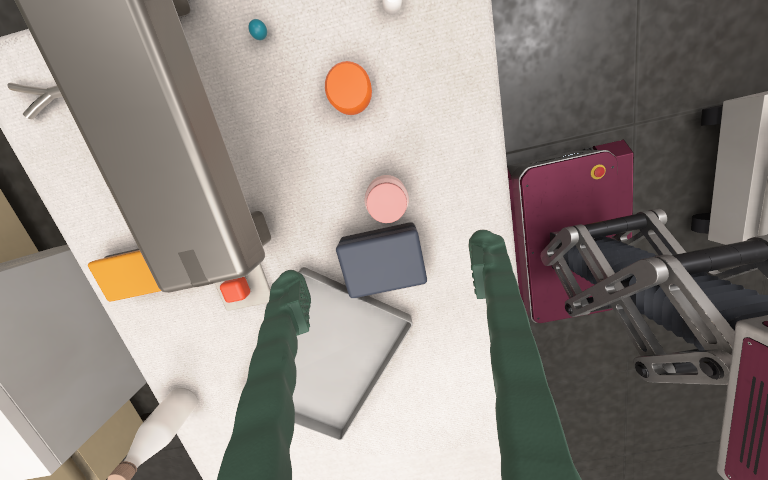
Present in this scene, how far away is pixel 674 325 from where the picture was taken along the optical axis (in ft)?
1.97

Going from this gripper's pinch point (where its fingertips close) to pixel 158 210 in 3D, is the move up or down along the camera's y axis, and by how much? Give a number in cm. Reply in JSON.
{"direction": "up", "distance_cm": 5.0}

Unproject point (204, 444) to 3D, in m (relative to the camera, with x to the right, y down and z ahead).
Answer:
(-0.429, 0.488, 0.686)

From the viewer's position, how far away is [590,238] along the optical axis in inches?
30.85

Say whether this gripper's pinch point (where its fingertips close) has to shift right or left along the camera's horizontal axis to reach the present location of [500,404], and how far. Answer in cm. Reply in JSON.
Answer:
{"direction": "right", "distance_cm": 2.4}

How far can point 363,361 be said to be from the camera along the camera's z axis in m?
0.61

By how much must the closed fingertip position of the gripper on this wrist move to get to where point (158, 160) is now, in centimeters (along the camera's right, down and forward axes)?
(-24.5, -10.3, 13.6)

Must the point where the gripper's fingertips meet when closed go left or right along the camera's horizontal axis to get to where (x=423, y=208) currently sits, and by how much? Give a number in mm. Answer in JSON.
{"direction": "right", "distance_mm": 69}

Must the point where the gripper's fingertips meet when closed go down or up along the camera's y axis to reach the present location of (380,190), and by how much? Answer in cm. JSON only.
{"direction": "up", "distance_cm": 8.9}

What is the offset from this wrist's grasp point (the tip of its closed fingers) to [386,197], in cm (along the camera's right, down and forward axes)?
(0.2, -7.9, 24.7)

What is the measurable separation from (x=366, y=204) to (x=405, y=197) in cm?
6.6

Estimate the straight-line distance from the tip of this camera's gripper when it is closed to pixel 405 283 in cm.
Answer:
32.2

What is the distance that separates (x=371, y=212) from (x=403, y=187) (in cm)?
6.5

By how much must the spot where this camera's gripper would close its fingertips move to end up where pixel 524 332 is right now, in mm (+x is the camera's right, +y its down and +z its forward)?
(39, 10, -88)

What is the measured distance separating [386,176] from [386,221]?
3.19 inches

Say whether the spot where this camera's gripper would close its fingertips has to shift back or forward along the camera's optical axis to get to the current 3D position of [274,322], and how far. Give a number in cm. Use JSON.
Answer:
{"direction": "back", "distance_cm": 5.0}

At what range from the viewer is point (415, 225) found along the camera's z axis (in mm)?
525

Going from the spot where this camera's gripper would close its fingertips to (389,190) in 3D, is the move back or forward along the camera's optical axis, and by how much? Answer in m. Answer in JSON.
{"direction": "forward", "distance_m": 0.244}

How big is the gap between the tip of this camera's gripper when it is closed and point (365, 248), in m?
0.30

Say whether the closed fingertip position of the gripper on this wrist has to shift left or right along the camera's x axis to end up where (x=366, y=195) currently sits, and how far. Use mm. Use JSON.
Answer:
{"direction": "left", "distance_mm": 29}
